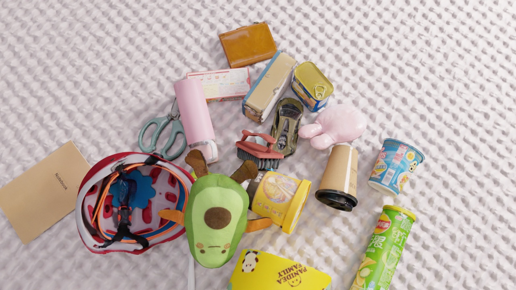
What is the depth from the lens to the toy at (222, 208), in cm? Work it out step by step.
Edges: (191, 150), (259, 230)
Physical size parallel to the image plane ≈ 20.9 cm
Apparent size = √((259 - 191)² + (230 - 150)²) = 105 px
Focal length ≈ 370 px
Depth = focal length · physical size / apparent size = 370 · 20.9 / 105 = 73.6 cm
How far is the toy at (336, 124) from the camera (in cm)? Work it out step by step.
Edges: (298, 135), (365, 117)
Physical size parallel to the image plane ≈ 16.1 cm
Apparent size = √((365 - 298)² + (135 - 117)²) = 69 px
Depth = focal length · physical size / apparent size = 370 · 16.1 / 69 = 86.3 cm
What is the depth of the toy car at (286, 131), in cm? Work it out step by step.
Edges: (291, 97), (280, 153)
Physical size parallel to the image plane ≈ 13.6 cm
Apparent size = √((291 - 280)² + (153 - 97)²) = 57 px
Depth = focal length · physical size / apparent size = 370 · 13.6 / 57 = 88.3 cm
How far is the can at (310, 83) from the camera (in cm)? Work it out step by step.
Edges: (295, 68), (326, 104)
Physical size parallel to the image plane ≈ 11.4 cm
Apparent size = √((326 - 295)² + (104 - 68)²) = 48 px
Depth = focal length · physical size / apparent size = 370 · 11.4 / 48 = 87.9 cm
